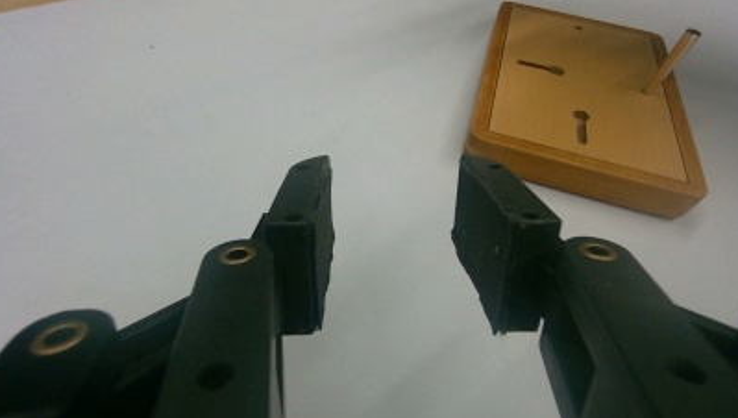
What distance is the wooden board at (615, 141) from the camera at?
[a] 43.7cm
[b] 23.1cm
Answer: b
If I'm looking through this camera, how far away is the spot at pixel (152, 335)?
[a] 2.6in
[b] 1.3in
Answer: a
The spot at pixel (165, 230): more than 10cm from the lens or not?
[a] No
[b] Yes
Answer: b
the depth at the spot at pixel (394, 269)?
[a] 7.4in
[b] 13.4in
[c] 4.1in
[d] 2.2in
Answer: a
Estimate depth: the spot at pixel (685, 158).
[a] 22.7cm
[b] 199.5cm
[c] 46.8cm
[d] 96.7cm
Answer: a
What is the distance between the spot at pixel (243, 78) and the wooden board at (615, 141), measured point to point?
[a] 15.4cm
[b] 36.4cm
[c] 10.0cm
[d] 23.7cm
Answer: d
